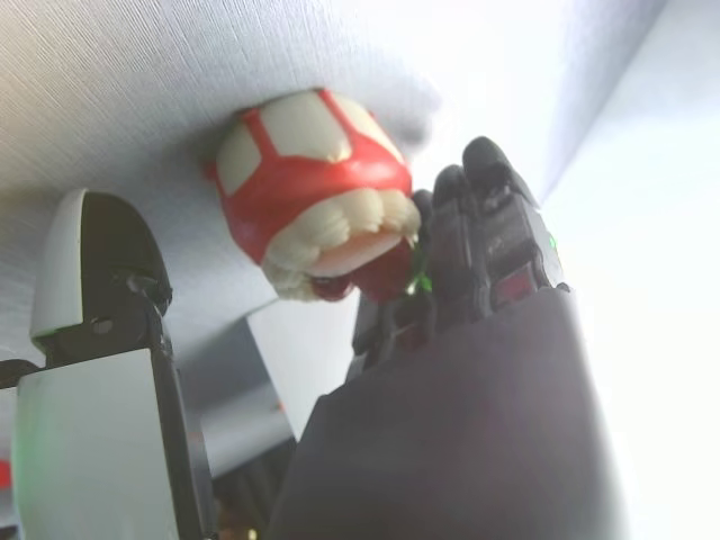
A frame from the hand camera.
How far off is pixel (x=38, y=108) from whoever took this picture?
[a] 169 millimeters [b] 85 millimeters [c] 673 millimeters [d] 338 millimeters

b

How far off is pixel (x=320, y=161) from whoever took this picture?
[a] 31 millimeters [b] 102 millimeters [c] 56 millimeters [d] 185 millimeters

b

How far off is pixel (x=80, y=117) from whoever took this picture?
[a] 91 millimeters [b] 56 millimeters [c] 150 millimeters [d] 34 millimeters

a

